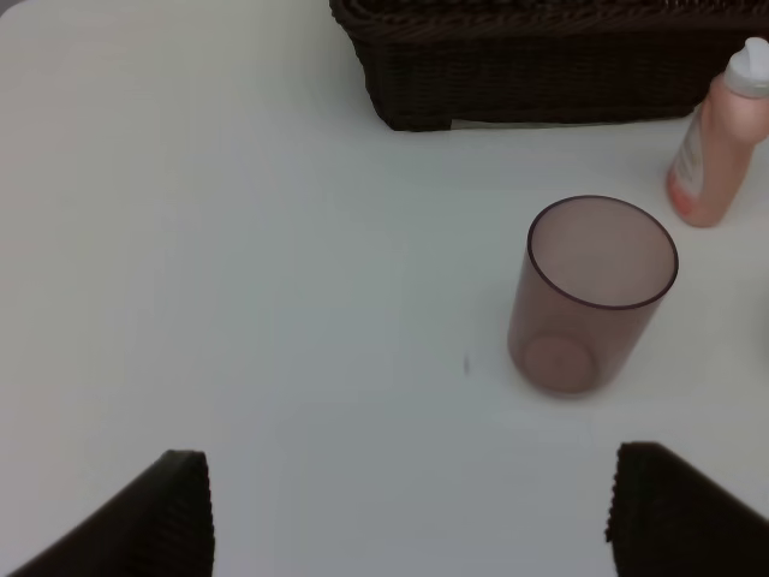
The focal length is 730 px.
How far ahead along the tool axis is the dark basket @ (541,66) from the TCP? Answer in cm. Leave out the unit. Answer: 39.7
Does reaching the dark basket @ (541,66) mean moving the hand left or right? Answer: right
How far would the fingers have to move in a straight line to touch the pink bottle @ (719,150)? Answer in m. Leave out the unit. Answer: 0.379
